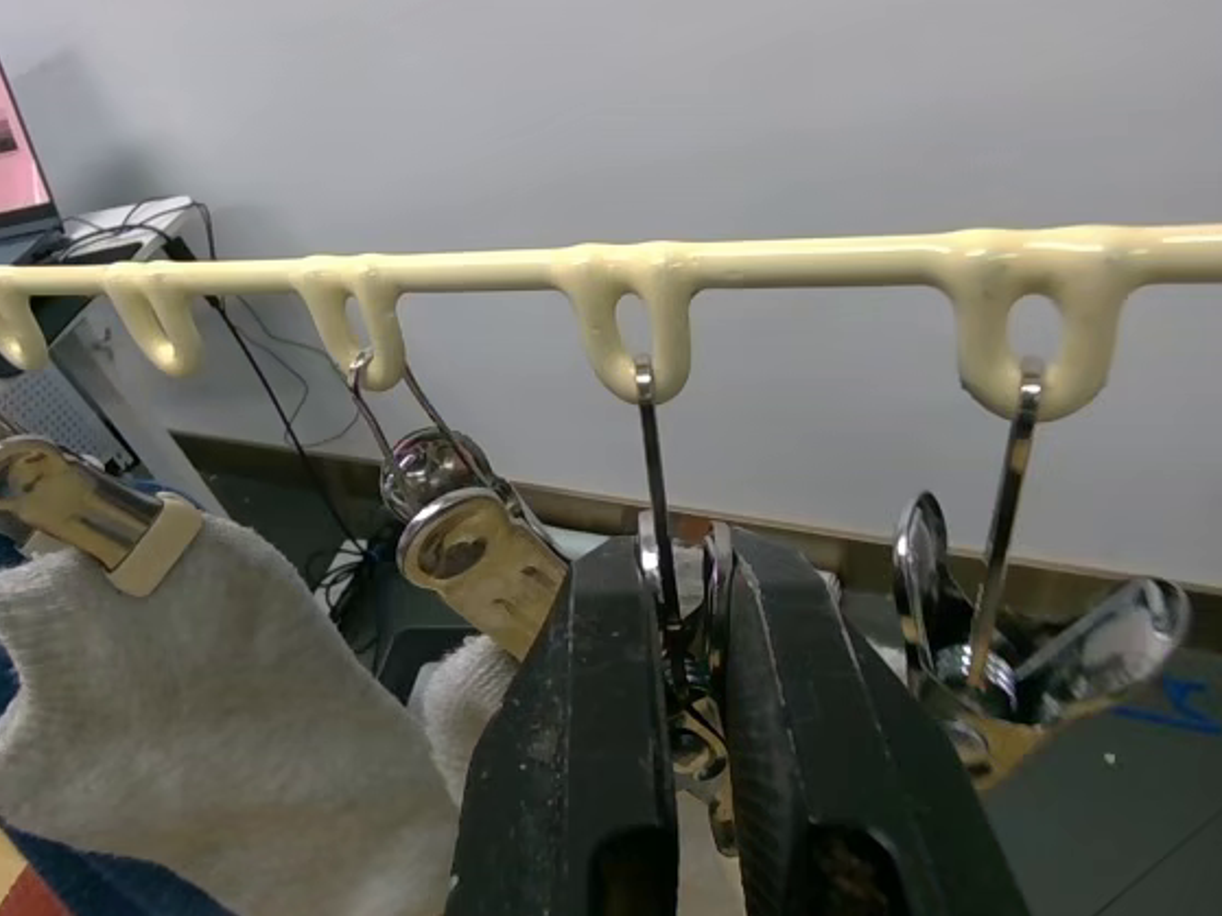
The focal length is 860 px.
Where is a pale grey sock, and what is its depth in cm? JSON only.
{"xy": [197, 726], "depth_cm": 20.5}
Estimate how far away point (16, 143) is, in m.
1.074
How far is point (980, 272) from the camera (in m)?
0.087
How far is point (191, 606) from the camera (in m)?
0.196
